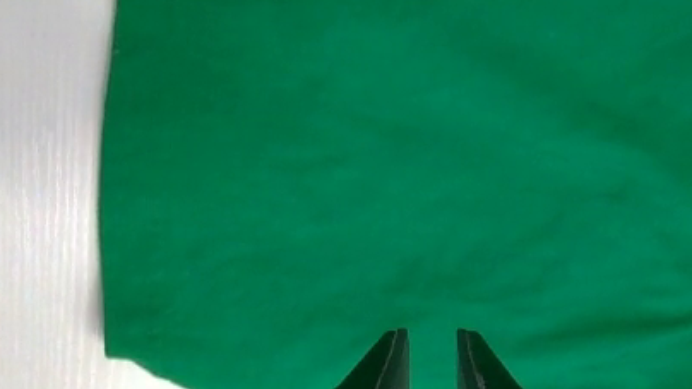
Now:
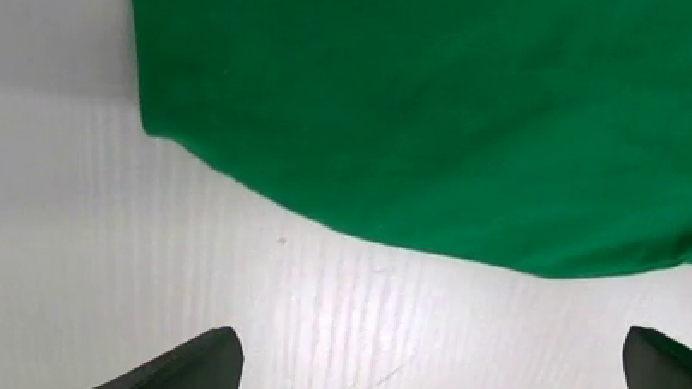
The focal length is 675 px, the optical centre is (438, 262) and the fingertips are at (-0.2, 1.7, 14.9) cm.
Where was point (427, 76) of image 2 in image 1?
[314, 305]
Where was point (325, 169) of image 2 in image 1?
[240, 372]
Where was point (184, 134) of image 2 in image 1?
[135, 355]
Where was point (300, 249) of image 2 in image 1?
out of view
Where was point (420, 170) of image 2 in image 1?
[311, 367]
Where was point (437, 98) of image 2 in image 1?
[322, 319]
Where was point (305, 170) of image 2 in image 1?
[225, 374]
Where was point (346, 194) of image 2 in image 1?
[256, 387]
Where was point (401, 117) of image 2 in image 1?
[296, 333]
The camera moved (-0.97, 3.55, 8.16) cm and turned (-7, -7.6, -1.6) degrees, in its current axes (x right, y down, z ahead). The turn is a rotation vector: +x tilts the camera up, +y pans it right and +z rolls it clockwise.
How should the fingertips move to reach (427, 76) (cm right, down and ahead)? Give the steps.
Same point in image 1: (314, 305)
Lens distortion: small
Corrected for the turn = (314, 305) rotated by (7, 7.6, 1.6) degrees = (405, 220)
Shift in y = 220 - 76 = 144 px
Pixels from centre = 220 - 262 = -42 px
Depth = (focal length * move down - pixels from centre * move ahead) / shift = (675 * 3.55 - (-42) * 8.16) / 144 = (2396.25 - (-342.72)) / 144 = 2738.97 / 144 = 19.0 cm
Right of the camera = (x - centre x) * depth / focal length = (427 - 438) * 19.0 / 675 = -0.3 cm
Down from the camera = (y - centre y) * depth / focal length = (76 - 262) * 19.0 / 675 = -5.2 cm
Offset = (right, down, depth) - fingertips = (-0.3, -5.2, 19.0) - (-0.2, 1.7, 14.9) = (-0.1, -6.9, 4.1) cm
Between the fingers? no
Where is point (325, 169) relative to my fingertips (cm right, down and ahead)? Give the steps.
Same point in image 1: (240, 372)
Lens distortion: small
Corrected for the turn = (240, 372) rotated by (7, 7.6, 1.6) degrees = (334, 282)
Shift in y = 282 - 169 = 113 px
Pixels from centre = 282 - 262 = 20 px
Depth = (focal length * move down - pixels from centre * move ahead) / shift = (675 * 3.55 - 20 * 8.16) / 113 = (2396.25 - 163.2) / 113 = 2233.05 / 113 = 19.8 cm
Right of the camera = (x - centre x) * depth / focal length = (325 - 438) * 19.8 / 675 = -3.3 cm
Down from the camera = (y - centre y) * depth / focal length = (169 - 262) * 19.8 / 675 = -2.7 cm
Offset = (right, down, depth) - fingertips = (-3.3, -2.7, 19.8) - (-0.2, 1.7, 14.9) = (-3.1, -4.4, 4.9) cm
Between the fingers? no
